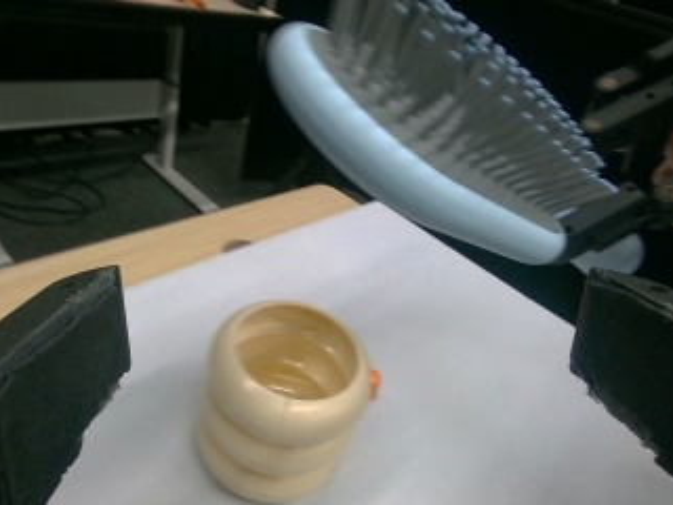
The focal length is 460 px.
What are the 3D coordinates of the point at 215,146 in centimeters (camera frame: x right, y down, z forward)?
(-59.3, -51.9, 219.9)

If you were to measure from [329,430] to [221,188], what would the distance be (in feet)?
5.794

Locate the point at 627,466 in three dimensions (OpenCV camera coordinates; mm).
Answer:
(255, 188, 414)

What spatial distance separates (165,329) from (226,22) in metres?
1.012

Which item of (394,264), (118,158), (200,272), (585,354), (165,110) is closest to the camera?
(585,354)

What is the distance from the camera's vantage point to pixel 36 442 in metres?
0.059

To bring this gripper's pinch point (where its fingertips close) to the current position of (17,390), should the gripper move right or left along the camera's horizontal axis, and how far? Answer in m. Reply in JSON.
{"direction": "left", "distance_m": 0.043}

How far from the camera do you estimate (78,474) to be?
10.74 inches

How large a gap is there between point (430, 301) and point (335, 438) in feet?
0.919

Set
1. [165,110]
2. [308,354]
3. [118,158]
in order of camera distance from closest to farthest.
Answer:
[308,354] < [165,110] < [118,158]

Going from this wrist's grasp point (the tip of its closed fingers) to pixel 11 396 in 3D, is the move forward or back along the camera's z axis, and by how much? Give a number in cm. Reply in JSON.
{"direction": "back", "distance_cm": 6.0}

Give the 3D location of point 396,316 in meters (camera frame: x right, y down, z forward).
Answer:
(0.062, 0.068, 0.487)

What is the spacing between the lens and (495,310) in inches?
21.38

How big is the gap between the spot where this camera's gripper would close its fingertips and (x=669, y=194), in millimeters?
137

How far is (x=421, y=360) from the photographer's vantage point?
444mm

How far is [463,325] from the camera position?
505 millimetres

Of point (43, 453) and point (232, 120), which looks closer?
point (43, 453)

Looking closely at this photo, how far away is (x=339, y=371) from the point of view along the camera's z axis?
289mm

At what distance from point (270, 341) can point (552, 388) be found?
0.314 meters

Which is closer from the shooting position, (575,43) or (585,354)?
(585,354)

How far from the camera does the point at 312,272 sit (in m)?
0.508

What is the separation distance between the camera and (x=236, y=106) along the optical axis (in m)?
2.341

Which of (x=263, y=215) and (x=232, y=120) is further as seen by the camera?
(x=232, y=120)

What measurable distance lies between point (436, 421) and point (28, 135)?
1939 mm

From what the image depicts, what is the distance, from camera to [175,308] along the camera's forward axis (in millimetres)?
406

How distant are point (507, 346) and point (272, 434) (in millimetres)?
332

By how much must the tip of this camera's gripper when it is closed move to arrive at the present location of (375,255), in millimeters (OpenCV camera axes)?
(44, -4, 456)
